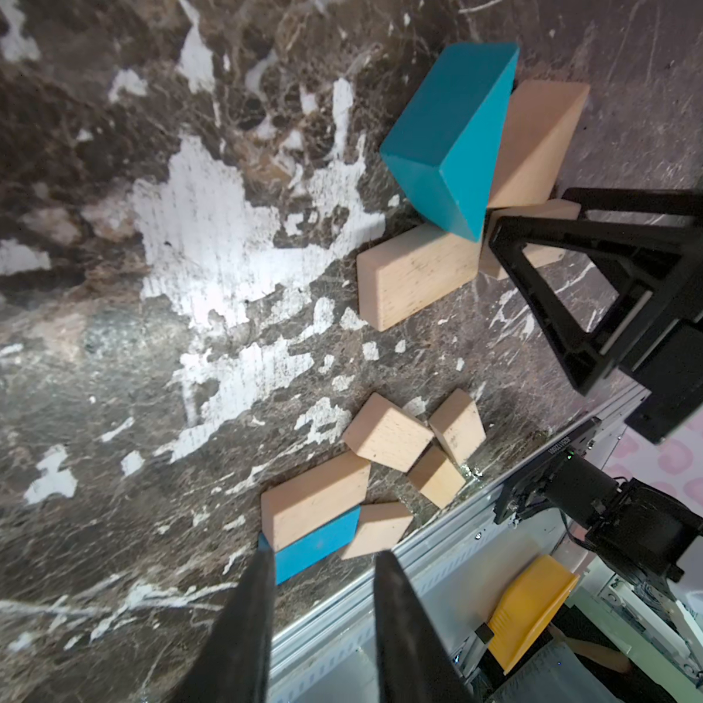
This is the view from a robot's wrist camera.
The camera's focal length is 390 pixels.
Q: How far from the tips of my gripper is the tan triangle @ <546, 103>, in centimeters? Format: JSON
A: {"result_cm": 17.2}
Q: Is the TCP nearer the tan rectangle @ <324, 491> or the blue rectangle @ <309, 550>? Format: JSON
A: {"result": "tan rectangle"}
